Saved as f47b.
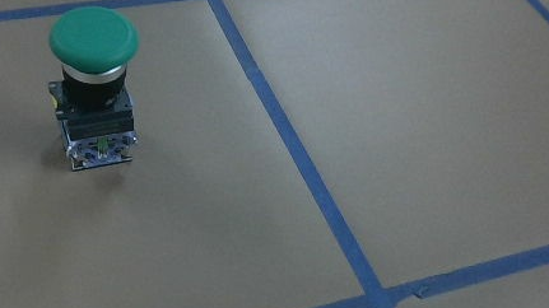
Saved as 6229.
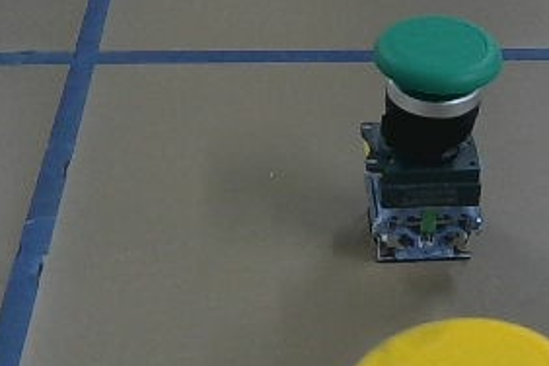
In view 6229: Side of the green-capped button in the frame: right.
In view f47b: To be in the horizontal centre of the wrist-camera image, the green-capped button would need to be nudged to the right.
